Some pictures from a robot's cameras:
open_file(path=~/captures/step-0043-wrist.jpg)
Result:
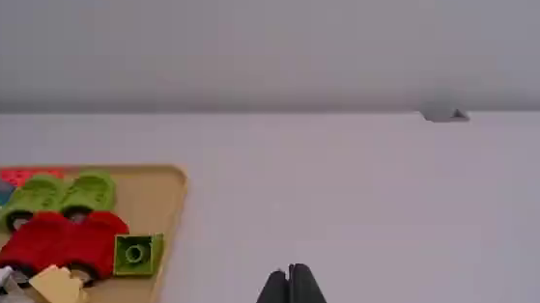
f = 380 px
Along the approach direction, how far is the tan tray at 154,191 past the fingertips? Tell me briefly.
That'd be 27.5 cm.
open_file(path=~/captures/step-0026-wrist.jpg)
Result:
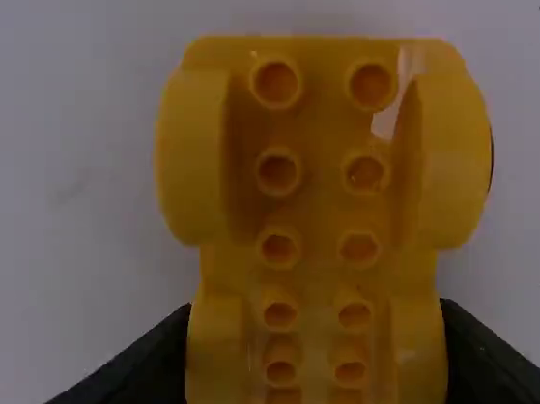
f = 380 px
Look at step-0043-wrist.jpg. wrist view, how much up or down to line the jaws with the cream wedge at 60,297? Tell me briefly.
About 13.5 cm down.
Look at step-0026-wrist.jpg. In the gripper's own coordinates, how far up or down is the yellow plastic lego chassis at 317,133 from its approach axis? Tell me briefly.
Offset is 5.1 cm up.
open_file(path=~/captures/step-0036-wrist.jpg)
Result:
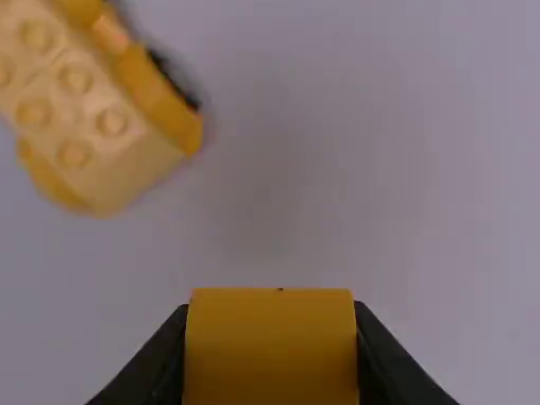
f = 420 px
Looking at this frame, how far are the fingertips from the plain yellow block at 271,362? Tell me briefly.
1.8 cm away.
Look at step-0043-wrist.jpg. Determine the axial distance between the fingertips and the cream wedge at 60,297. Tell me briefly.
12.0 cm along the approach axis.
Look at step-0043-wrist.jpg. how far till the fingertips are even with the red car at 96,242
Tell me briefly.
Something like 17.5 cm.
